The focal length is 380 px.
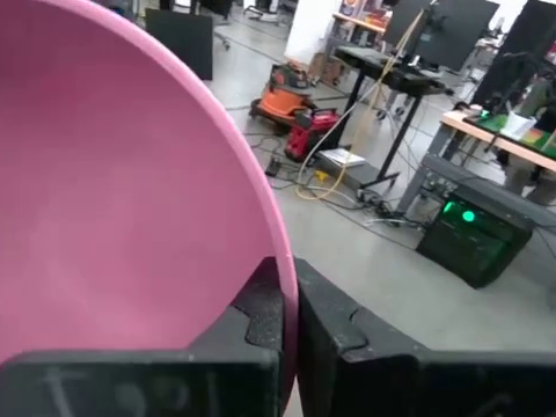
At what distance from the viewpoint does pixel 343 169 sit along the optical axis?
9.888 feet

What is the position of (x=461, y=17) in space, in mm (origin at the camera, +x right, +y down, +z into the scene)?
(1197, -1248, 2545)

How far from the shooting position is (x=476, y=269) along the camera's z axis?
2510 mm

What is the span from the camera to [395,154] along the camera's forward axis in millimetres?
3380

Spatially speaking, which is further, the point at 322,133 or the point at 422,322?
the point at 322,133

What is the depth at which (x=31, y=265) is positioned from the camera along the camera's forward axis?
0.14m

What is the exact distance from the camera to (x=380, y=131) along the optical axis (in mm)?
3758

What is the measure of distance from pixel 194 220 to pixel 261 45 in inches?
234.35

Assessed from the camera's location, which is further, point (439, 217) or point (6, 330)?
point (439, 217)

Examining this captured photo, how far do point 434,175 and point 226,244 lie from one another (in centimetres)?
294.7

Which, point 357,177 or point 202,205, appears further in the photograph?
point 357,177

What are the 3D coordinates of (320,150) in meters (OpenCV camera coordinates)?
(0.349, -0.490, 3.200)

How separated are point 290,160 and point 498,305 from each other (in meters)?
1.81

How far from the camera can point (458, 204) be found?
249.4 cm

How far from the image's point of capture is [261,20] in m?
5.94

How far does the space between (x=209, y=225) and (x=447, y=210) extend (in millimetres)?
2657

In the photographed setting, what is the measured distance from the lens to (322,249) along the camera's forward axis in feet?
7.77
